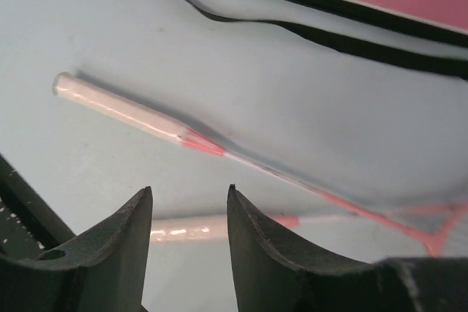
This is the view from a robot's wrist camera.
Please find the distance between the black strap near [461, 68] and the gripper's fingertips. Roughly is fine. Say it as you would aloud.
thirty-two centimetres
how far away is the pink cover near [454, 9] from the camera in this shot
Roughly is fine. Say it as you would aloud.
twenty-nine centimetres
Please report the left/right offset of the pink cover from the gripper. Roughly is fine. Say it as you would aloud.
twenty-five centimetres right
